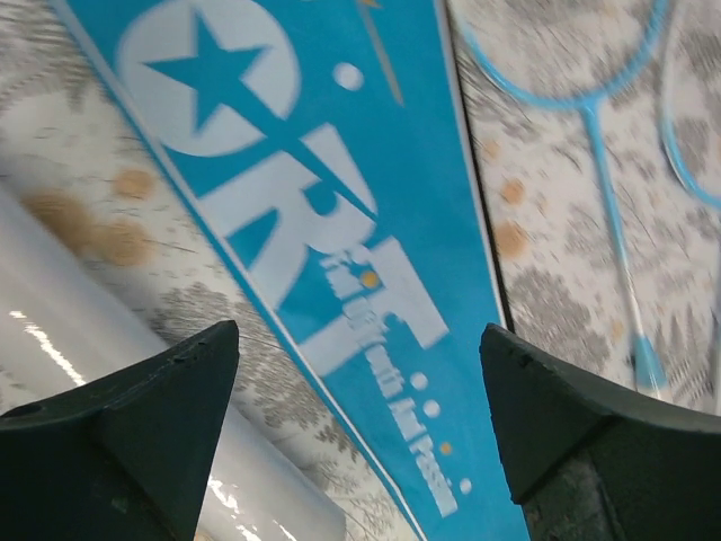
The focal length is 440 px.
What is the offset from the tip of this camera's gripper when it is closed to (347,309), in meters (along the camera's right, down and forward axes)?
(-0.008, 0.005, 0.161)

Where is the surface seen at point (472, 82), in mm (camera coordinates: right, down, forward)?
(83, -144, 327)

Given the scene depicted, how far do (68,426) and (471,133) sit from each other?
31.8 centimetres

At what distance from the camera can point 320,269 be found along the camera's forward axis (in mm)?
302

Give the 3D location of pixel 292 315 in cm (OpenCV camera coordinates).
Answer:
(-4.8, 2.8, 30.0)

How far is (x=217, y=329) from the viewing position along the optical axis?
13.1cm

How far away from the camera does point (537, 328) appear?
0.369m

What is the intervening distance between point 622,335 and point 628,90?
211 mm

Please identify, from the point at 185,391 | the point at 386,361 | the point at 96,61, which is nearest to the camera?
the point at 185,391

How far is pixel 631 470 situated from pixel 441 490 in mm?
312

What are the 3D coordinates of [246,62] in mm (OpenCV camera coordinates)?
(-73, -133, 273)

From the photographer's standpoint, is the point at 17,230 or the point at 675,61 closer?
the point at 17,230

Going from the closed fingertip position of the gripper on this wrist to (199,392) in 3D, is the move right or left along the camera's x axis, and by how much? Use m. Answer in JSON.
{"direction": "left", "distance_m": 0.040}

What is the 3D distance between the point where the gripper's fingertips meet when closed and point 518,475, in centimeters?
6.5

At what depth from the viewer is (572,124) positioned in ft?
1.160

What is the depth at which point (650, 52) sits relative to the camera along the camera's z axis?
0.363m

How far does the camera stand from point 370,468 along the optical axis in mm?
346

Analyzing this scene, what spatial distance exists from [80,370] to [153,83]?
17.5 centimetres

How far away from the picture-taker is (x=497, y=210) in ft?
1.133

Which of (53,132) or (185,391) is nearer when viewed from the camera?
(185,391)

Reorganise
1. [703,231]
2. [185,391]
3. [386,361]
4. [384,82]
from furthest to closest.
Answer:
[703,231] > [386,361] > [384,82] > [185,391]

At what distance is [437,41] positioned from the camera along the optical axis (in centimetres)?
29.2

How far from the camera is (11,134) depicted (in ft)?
0.842

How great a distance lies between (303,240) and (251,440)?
13.5 centimetres

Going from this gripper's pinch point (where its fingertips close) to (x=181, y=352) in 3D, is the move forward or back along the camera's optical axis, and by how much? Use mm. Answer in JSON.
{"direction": "back", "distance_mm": 40}

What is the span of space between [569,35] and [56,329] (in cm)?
41.6

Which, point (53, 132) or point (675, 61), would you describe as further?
point (675, 61)
